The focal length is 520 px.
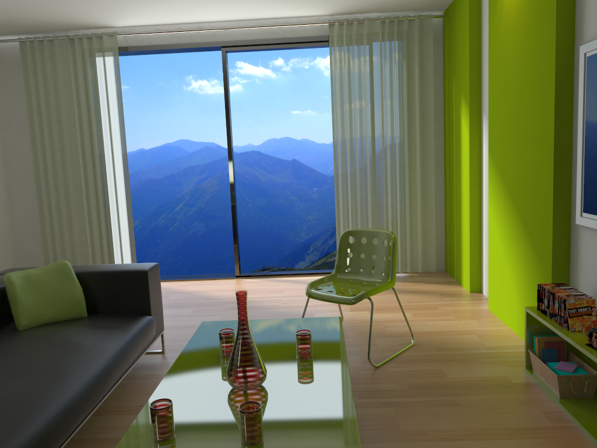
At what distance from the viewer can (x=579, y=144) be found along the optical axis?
8.95 feet

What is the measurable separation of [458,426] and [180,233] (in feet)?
32.0

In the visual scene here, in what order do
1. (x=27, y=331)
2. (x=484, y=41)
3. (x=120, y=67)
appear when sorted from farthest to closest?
(x=120, y=67) > (x=484, y=41) > (x=27, y=331)

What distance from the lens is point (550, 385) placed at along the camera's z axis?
8.76 feet

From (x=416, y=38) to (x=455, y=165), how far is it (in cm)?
132

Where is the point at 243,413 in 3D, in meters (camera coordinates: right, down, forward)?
(-0.18, 0.61, 1.67)

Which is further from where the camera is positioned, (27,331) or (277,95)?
(277,95)

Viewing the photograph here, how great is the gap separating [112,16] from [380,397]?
4083 mm

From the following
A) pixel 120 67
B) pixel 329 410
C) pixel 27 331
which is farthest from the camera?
pixel 120 67

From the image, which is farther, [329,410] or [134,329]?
[134,329]

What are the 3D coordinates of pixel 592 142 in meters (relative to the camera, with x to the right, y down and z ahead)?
(1.48, -0.41, 2.60)

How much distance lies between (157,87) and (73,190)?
6220mm

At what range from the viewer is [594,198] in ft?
8.56

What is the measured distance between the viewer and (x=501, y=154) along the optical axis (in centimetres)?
369

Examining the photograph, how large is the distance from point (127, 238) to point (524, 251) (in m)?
3.88

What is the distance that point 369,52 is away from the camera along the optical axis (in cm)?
510

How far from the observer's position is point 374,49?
512 centimetres

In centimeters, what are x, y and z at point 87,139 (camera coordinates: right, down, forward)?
(-217, -87, 533)

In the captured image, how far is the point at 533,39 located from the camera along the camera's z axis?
10.1ft

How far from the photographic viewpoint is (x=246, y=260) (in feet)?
38.9

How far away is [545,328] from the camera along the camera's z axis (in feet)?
9.52

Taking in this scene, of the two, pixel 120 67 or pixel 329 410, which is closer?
pixel 329 410

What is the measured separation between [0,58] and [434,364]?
5211 millimetres
